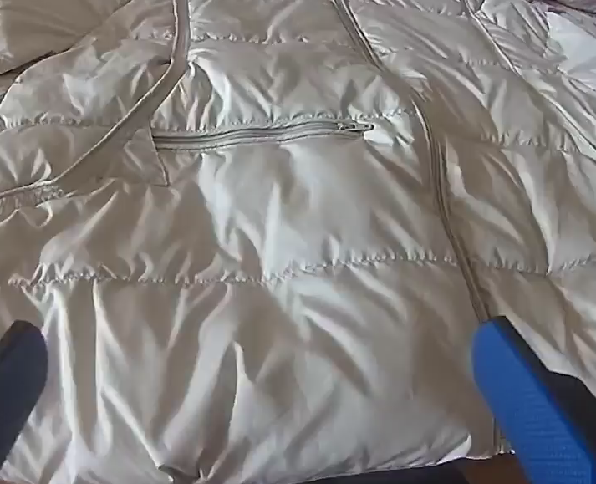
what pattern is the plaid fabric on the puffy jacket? the puffy jacket isn't plaid, it's a plain pale colour.
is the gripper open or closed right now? it's open
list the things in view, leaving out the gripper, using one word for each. jacket
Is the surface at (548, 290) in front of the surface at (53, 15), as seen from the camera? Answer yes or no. Yes.
